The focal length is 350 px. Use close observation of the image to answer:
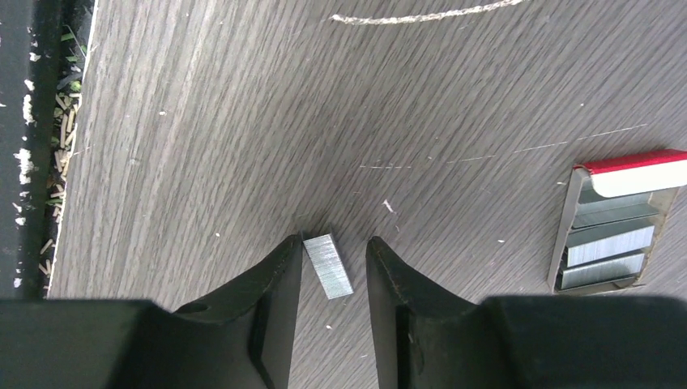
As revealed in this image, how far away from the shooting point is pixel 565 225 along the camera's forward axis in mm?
150

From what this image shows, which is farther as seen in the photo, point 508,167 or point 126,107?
point 508,167

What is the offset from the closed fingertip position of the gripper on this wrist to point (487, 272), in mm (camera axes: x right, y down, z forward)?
(75, 18, 20)

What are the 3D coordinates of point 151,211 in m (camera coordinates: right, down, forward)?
(-0.074, 0.005, 0.138)

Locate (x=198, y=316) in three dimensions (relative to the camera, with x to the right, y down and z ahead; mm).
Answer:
(-16, 14, 40)

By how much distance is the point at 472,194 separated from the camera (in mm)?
144

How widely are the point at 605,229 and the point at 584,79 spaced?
0.070 m

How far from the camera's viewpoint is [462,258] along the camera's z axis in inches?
6.42

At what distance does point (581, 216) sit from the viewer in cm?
15.1

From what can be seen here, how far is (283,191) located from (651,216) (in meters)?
0.163

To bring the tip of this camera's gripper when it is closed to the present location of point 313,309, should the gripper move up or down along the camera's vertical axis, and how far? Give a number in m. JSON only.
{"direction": "down", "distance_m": 0.037}

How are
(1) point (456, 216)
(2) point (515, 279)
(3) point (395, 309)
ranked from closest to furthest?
(3) point (395, 309) < (1) point (456, 216) < (2) point (515, 279)

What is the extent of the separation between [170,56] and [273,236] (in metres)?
0.076

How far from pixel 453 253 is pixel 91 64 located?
15.5cm

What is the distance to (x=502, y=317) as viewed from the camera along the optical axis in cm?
3.3

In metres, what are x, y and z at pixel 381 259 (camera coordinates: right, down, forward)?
(0.013, 0.019, 0.110)

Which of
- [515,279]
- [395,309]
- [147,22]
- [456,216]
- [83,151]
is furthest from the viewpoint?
[515,279]

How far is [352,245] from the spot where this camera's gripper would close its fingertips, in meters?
0.010

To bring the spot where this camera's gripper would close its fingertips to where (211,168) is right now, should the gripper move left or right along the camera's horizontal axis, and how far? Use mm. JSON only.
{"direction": "left", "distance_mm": 45}

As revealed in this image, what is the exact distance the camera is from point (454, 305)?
77 millimetres

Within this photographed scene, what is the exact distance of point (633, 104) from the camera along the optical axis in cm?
12.7

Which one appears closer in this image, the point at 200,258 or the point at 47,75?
the point at 47,75

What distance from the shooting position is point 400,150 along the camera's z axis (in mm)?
131

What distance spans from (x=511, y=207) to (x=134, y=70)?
15.0cm

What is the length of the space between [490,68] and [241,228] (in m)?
0.111

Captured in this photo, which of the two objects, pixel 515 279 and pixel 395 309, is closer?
pixel 395 309

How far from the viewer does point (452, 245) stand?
0.158 m
